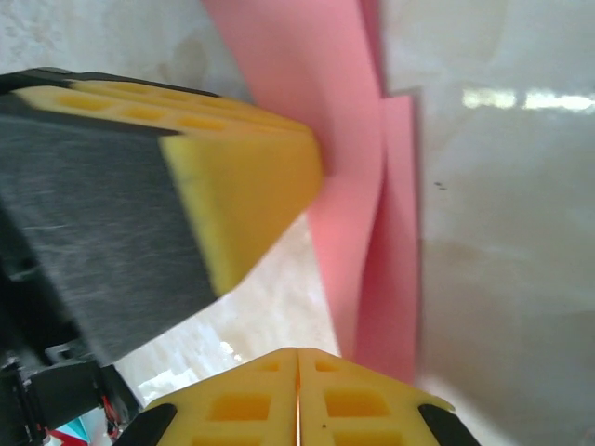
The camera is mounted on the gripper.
Looking through the camera, point [330, 347] is about 11.7cm away.
The scene depth at point [314, 99] is 9.7cm.
For point [253, 333] versus point [318, 91], the deeper object is point [253, 333].
From where the picture was taken, point [276, 230] is about 8.3cm away.
In this image, the depth of point [367, 59] is roughly 8.3cm.
